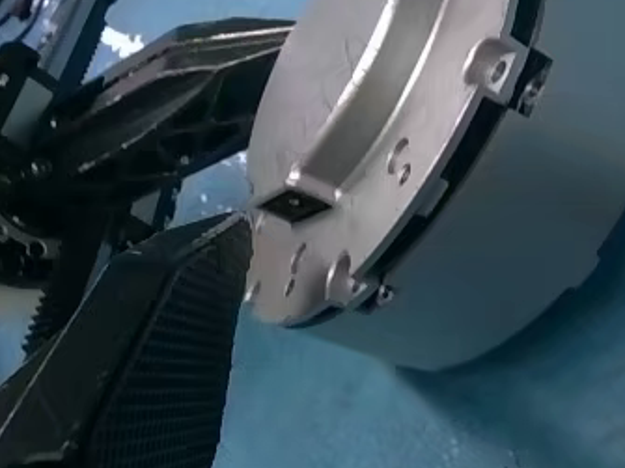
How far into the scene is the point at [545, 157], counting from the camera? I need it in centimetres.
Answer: Roughly 9.8 cm.
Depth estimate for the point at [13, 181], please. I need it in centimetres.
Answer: Roughly 17.5 cm from the viewpoint.
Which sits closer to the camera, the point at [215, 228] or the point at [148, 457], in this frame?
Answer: The closer one is the point at [148, 457].
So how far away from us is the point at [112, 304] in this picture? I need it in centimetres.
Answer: About 7.8 cm from the camera.
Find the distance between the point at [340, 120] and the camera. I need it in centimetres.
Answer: Approximately 11.0 cm.
